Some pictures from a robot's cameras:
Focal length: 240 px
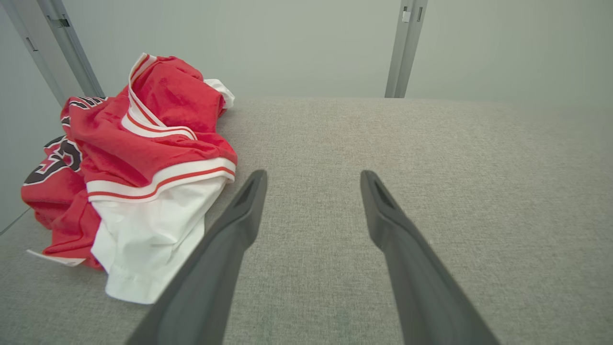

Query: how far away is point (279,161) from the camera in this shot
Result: Roughly 27 centimetres from the viewpoint.
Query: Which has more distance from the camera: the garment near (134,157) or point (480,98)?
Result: Farther: point (480,98)
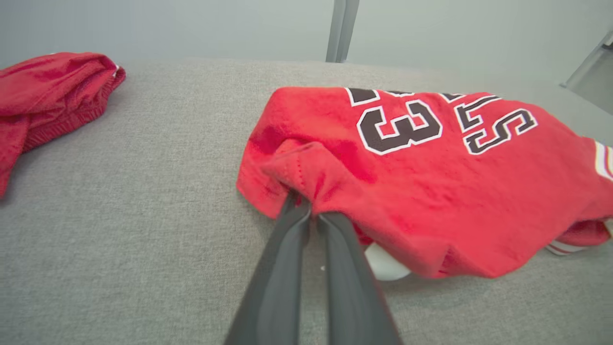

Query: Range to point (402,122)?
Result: About 21 centimetres from the camera.
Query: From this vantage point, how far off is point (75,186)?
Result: About 18 centimetres.
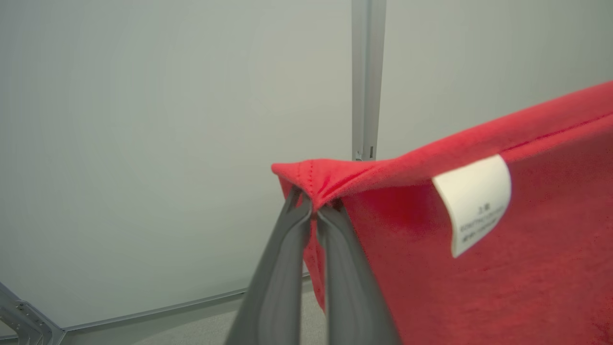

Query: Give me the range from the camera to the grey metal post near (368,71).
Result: Around 52 centimetres.
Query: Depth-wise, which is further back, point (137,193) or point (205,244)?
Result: I'd go with point (205,244).
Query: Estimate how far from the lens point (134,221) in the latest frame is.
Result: 56 centimetres from the camera.
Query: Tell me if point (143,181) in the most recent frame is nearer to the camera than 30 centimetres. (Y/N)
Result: N
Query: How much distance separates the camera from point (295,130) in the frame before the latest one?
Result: About 18 centimetres.
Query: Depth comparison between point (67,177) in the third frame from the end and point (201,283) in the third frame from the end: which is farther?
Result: Point (67,177) in the third frame from the end is farther.
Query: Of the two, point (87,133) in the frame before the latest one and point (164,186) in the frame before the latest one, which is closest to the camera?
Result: Point (164,186) in the frame before the latest one is in front.
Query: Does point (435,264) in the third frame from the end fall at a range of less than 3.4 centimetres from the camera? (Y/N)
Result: N
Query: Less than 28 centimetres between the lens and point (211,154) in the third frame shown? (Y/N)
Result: N
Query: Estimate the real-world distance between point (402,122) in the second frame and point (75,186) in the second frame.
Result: Just about 28 centimetres.
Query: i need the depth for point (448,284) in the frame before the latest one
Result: 17 centimetres, roughly.
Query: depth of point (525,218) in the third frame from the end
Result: It's roughly 20 centimetres from the lens.
